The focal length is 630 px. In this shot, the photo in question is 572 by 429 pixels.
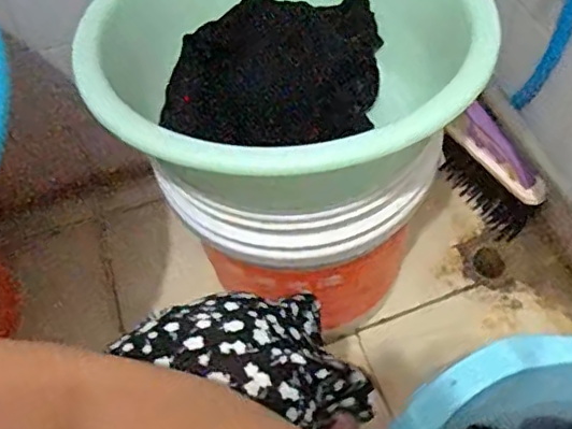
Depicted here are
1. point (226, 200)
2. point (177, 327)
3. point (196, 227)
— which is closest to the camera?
point (177, 327)

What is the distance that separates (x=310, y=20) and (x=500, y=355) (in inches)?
14.09

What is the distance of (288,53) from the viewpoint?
609 millimetres

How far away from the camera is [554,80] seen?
74.6 cm

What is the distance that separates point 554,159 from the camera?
80.5 cm

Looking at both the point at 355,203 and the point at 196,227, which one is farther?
the point at 196,227

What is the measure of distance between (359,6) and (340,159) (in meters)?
0.300

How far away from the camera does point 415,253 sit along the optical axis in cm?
92.9

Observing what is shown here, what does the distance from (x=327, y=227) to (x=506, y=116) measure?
16.08 inches

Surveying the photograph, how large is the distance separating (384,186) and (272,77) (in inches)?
6.20

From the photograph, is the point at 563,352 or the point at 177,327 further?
the point at 563,352

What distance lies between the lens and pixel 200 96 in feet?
1.934

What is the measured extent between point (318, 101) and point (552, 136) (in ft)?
1.159

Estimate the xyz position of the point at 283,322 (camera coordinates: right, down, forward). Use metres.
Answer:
(-0.001, 0.064, 0.402)

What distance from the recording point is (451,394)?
462 millimetres

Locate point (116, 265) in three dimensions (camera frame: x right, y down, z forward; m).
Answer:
(-0.262, 0.074, 1.020)

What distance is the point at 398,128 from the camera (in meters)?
0.438

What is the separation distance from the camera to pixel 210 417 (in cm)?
30.3

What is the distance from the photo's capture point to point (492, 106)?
2.778 ft

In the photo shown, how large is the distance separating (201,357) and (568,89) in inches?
22.57

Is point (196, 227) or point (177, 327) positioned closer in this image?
point (177, 327)

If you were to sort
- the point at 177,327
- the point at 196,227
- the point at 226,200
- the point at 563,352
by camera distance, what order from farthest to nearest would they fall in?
the point at 196,227 → the point at 226,200 → the point at 563,352 → the point at 177,327

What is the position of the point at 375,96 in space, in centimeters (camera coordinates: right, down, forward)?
(9.5, -12.5, 65.5)
